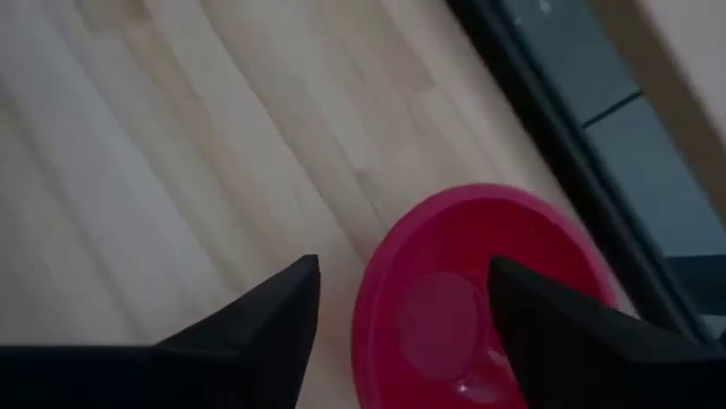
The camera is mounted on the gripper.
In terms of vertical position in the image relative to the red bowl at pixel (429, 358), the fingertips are further up.
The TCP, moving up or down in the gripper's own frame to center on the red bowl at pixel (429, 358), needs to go 7 cm down.
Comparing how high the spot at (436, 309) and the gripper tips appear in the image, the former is lower.
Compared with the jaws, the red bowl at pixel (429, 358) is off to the right.
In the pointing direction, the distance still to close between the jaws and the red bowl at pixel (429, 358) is 4 cm.
